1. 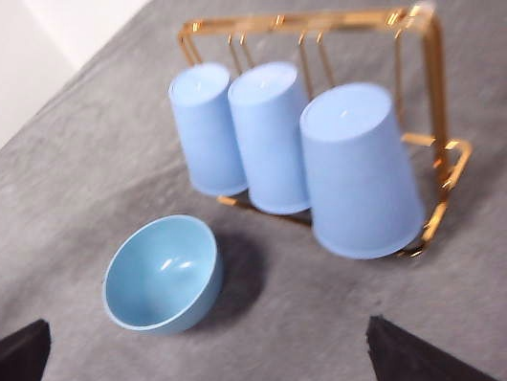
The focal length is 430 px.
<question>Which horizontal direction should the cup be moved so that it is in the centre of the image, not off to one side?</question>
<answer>left</answer>
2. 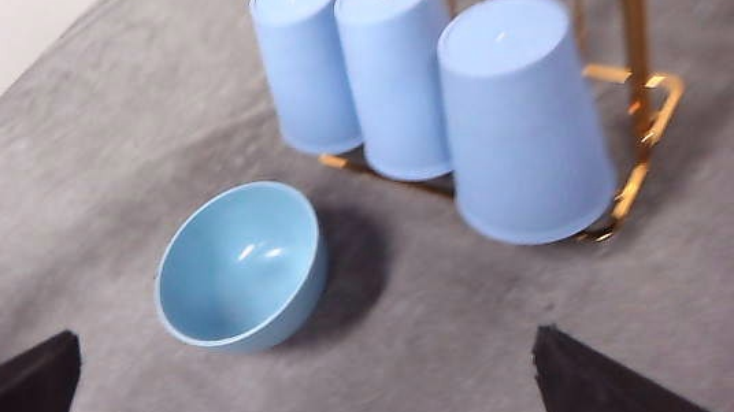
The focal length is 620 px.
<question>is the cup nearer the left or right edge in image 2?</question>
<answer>right</answer>
